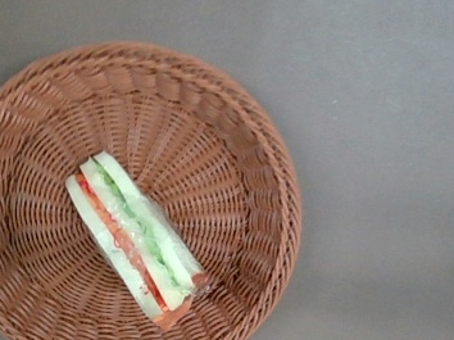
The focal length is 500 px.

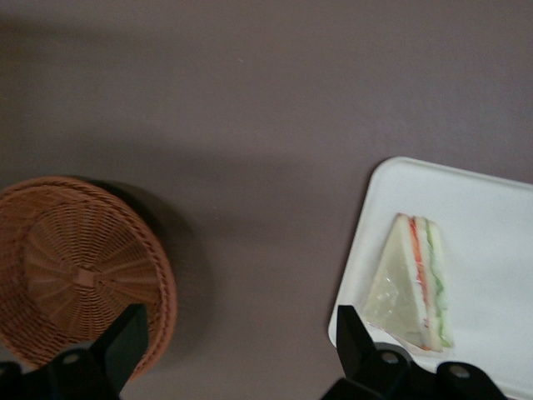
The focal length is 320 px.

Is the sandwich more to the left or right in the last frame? right
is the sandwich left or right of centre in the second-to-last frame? left
